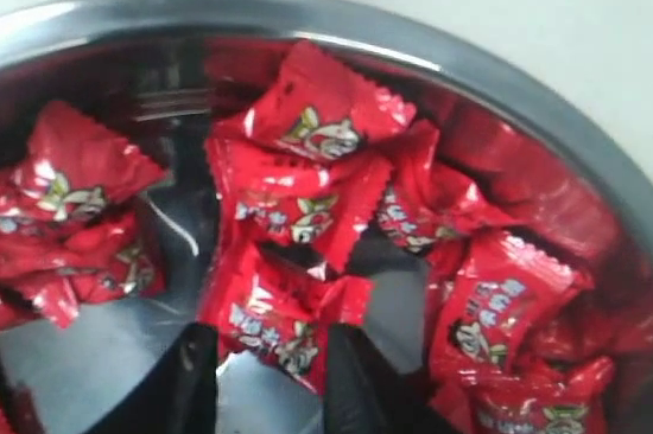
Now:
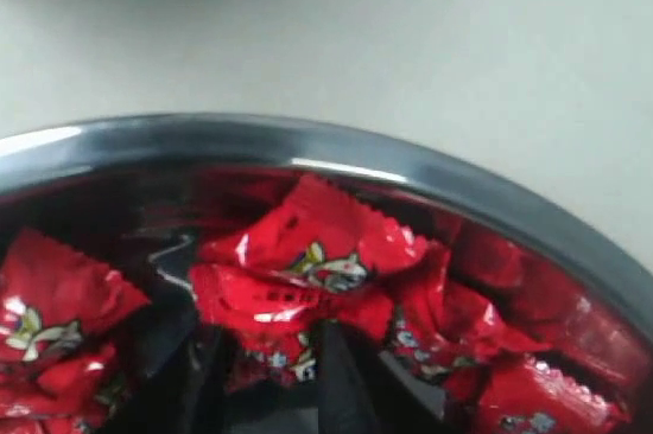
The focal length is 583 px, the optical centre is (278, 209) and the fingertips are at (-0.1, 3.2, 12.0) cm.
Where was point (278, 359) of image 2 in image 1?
[278, 217]
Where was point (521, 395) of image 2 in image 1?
[496, 264]
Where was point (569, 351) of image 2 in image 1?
[543, 228]
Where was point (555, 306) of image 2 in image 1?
[533, 186]
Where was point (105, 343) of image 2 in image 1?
[124, 213]
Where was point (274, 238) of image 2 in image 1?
[274, 105]
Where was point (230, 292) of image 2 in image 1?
[239, 159]
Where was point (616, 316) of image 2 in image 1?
[590, 192]
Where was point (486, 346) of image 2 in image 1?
[467, 220]
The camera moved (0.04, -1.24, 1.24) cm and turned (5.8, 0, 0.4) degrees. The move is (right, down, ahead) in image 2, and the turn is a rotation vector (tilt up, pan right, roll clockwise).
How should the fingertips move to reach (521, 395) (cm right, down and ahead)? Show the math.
Same point in image 1: (496, 264)
Lens distortion: small
Corrected for the turn = (496, 264) rotated by (-5.8, 0, -0.4) degrees = (500, 323)
Parallax in y = 323 - 395 = -72 px
Pixels from centre = 323 - 209 = 114 px
Depth = (focal length * move down - pixels from centre * move ahead) / parallax = (583 * (-1.24) - 114 * 1.24) / (-72) = (-722.92 - 141.36) / (-72) = -864.28 / (-72) = 12.0 cm
Right of the camera = (x - centre x) * depth / focal length = (521 - 278) * 12.0 / 583 = 5.0 cm
Down from the camera = (y - centre y) * depth / focal length = (395 - 209) * 12.0 / 583 = 3.8 cm
Offset = (right, down, depth) - fingertips = (5.0, 3.8, 12.0) - (-0.1, 3.2, 12.0) = (5.1, 0.6, 0.0) cm
Is that point where the fingertips would close? no
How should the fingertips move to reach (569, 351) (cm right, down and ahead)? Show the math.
Same point in image 1: (543, 228)
Lens distortion: small
Corrected for the turn = (543, 228) rotated by (-5.8, 0, -0.4) degrees = (546, 286)
Parallax in y = 286 - 351 = -65 px
Pixels from centre = 286 - 209 = 77 px
Depth = (focal length * move down - pixels from centre * move ahead) / parallax = (583 * (-1.24) - 77 * 1.24) / (-65) = (-722.92 - 95.48) / (-65) = -818.4 / (-65) = 12.6 cm
Right of the camera = (x - centre x) * depth / focal length = (569 - 278) * 12.6 / 583 = 6.3 cm
Down from the camera = (y - centre y) * depth / focal length = (351 - 209) * 12.6 / 583 = 3.1 cm
Offset = (right, down, depth) - fingertips = (6.3, 3.1, 12.6) - (-0.1, 3.2, 12.0) = (6.4, -0.1, 0.6) cm
Is that point where the fingertips would close? no
